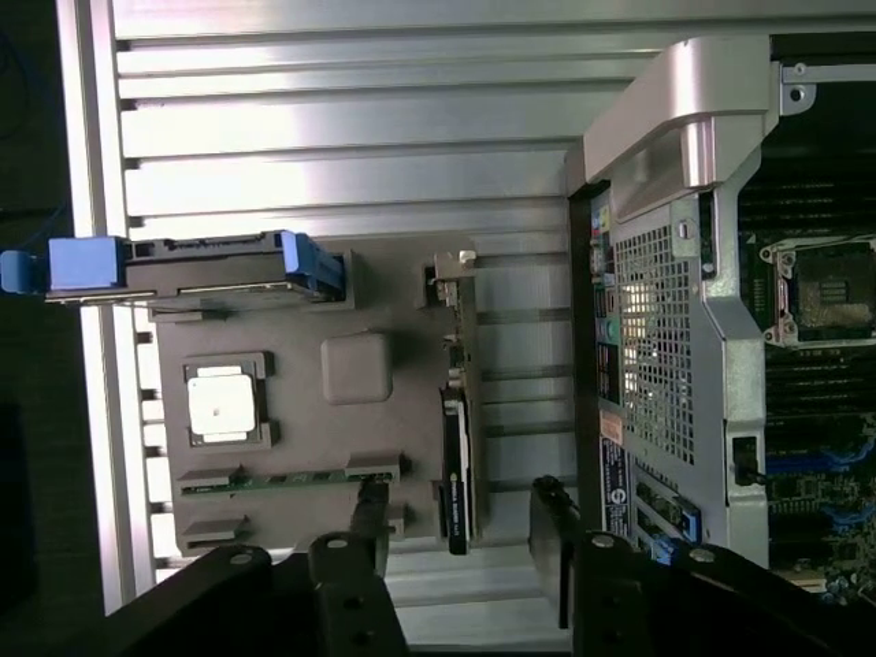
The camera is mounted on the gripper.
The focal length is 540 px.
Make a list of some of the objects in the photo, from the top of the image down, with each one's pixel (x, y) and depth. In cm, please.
- gray component tray: [315, 434]; 37.0 cm
- green memory module: [237, 482]; 35.4 cm

